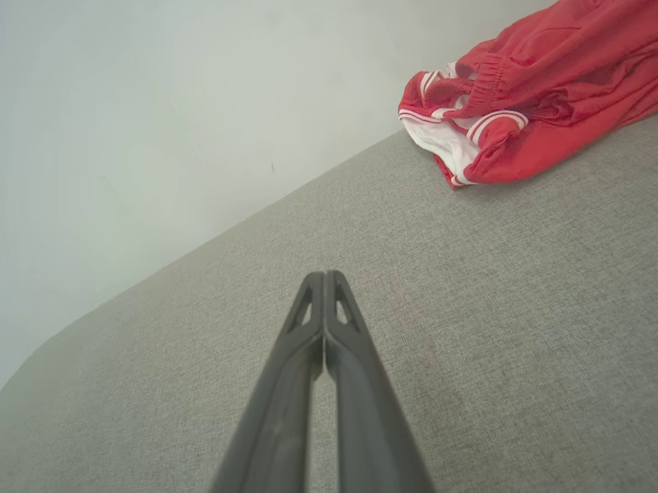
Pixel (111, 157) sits 60 centimeters from the camera.
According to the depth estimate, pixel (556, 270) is 18 centimeters from the camera.
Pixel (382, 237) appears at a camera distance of 27 centimeters.
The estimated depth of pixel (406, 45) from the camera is 53 centimeters.
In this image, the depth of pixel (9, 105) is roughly 56 centimeters.
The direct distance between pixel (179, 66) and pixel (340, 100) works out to 25 centimeters.
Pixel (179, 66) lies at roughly 54 centimeters from the camera.
